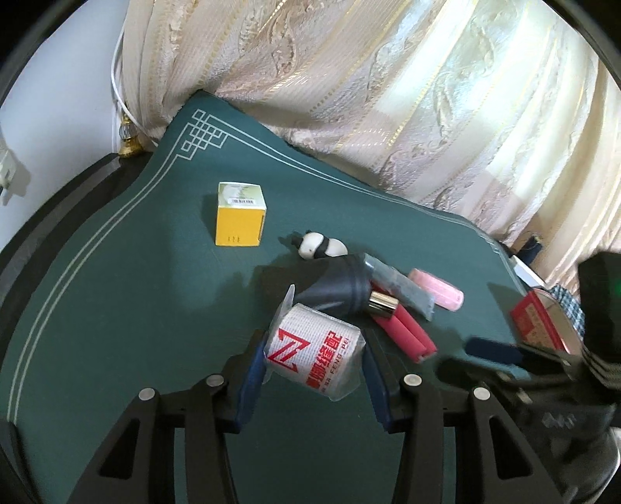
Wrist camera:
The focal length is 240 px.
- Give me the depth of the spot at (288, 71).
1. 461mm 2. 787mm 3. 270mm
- 3.
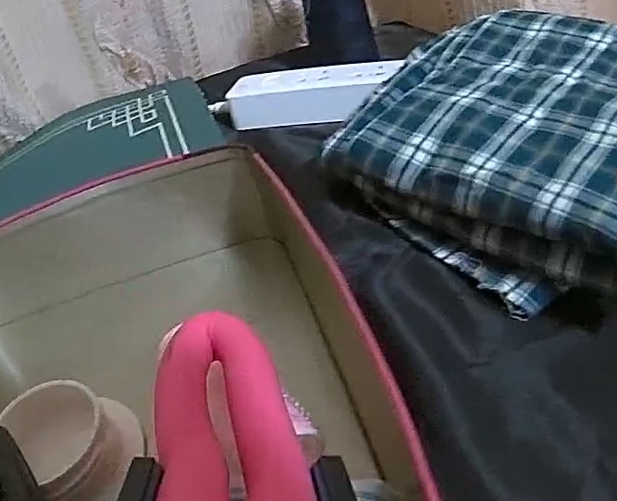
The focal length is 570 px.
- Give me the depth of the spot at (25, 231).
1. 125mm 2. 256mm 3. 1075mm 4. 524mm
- 2.
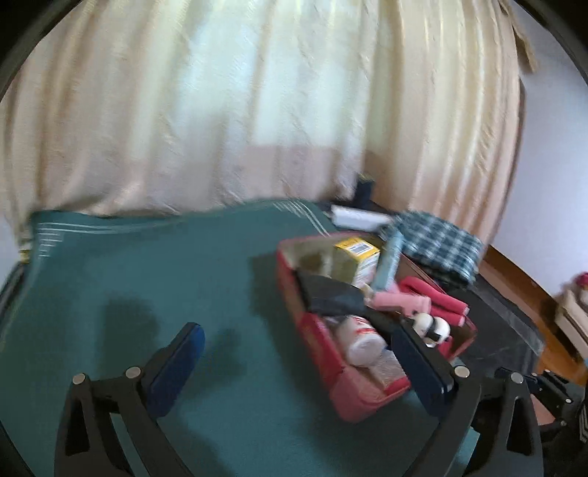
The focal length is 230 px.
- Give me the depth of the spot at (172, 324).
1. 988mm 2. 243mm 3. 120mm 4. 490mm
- 2.
